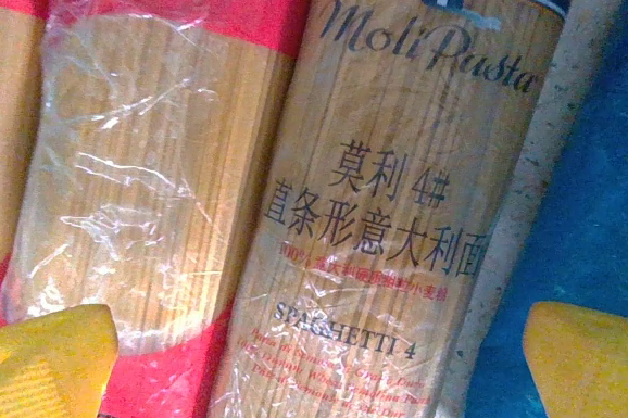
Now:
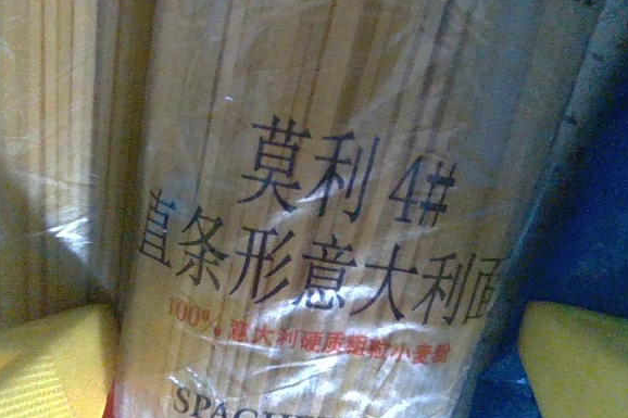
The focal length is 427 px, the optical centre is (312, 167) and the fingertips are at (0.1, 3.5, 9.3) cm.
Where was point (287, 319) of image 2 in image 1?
[349, 258]
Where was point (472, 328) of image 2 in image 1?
[461, 280]
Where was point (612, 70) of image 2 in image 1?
[561, 132]
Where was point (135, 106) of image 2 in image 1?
[269, 141]
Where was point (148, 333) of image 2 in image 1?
[263, 267]
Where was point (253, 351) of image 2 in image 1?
[327, 277]
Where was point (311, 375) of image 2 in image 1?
[360, 298]
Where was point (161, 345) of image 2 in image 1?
[271, 275]
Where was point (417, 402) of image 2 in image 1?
[426, 327]
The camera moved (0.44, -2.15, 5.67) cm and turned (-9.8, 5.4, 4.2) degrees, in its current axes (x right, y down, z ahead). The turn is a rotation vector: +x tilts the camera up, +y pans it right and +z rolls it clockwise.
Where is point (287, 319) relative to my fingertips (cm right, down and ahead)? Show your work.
Match in image 1: (349, 258)
Lens distortion: small
With the camera's turn undone = (349, 258) rotated by (9.8, -5.4, -4.2) degrees = (312, 182)
Disparity in y = 182 - 319 = -137 px
Pixels from centre = 182 - 167 = 15 px
Depth = (focal length * move down - pixels from centre * move ahead) / disparity = (427 * (-2.15) - 15 * 5.67) / (-137) = (-918.05 - 85.05) / (-137) = -1003.1 / (-137) = 7.3 cm
Right of the camera = (x - centre x) * depth / focal length = (287 - 312) * 7.3 / 427 = -0.4 cm
Down from the camera = (y - centre y) * depth / focal length = (319 - 167) * 7.3 / 427 = 2.6 cm
From the fingertips = (right, down, depth) - fingertips = (-0.4, 2.6, 7.3) - (0.1, 3.5, 9.3) = (-0.5, -0.9, -2.0) cm
If I closed now, would that point be between the fingertips? maybe
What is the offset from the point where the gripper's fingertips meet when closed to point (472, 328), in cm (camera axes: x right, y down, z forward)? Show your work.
Match in image 1: (461, 280)
Lens distortion: small
With the camera's turn undone = (461, 280) rotated by (9.8, -5.4, -4.2) degrees = (419, 193)
Disparity in y = 193 - 328 = -135 px
Pixels from centre = 193 - 167 = 26 px
Depth = (focal length * move down - pixels from centre * move ahead) / disparity = (427 * (-2.15) - 26 * 5.67) / (-135) = (-918.05 - 147.42) / (-135) = -1065.47 / (-135) = 7.9 cm
Right of the camera = (x - centre x) * depth / focal length = (472 - 312) * 7.9 / 427 = 3.0 cm
Down from the camera = (y - centre y) * depth / focal length = (328 - 167) * 7.9 / 427 = 3.0 cm
From the fingertips = (right, down, depth) - fingertips = (3.0, 3.0, 7.9) - (0.1, 3.5, 9.3) = (2.9, -0.5, -1.4) cm
If I closed now, would that point be between the fingertips? maybe
